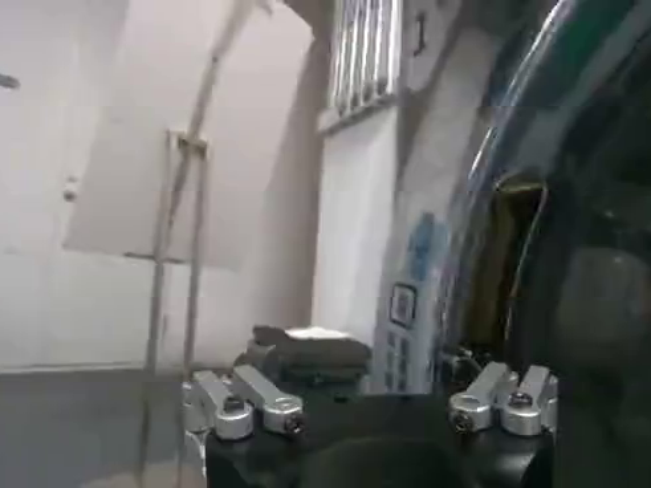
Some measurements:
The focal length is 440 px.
Estimate how far from the lens point (237,418) is. Answer in cm. Roughly is fine. Reply in plain English.
13 centimetres from the camera.
In this picture, how far from the camera is point (259,428) (cm)? Roughly is fine. Reply in plain English.
It's 13 centimetres away.
how far away is point (279,413) from the camera in this shot
Answer in cm. Roughly is fine. Reply in plain English.
The depth is 13 centimetres.
Tell me how far into the scene point (227,409) sits, measured from the camera. Answer in cm. Roughly is fine. Reply in plain English.
13 centimetres from the camera.
For the log: distance between point (259,428) and point (237,418) (cm)? Roughly is fine. Reply in plain English.
Best guess: 1 centimetre.
